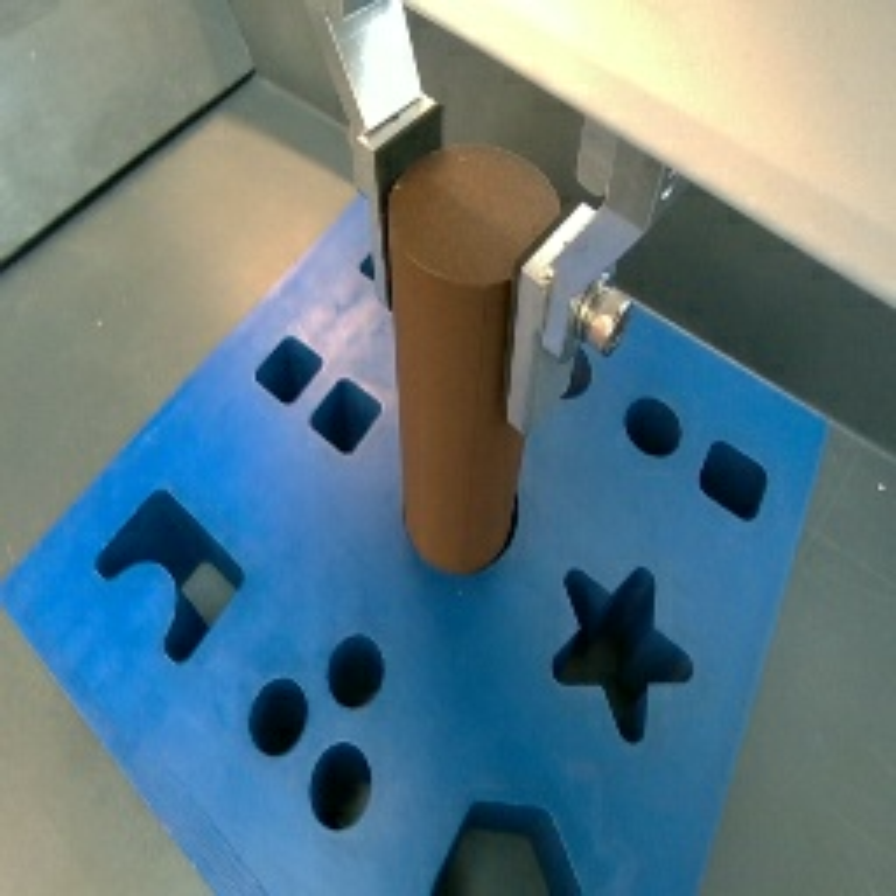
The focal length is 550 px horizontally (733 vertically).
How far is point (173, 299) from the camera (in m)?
0.327
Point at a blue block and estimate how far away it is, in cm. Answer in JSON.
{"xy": [323, 708], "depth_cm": 17.4}
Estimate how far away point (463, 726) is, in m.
0.171
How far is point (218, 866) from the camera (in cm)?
15.5
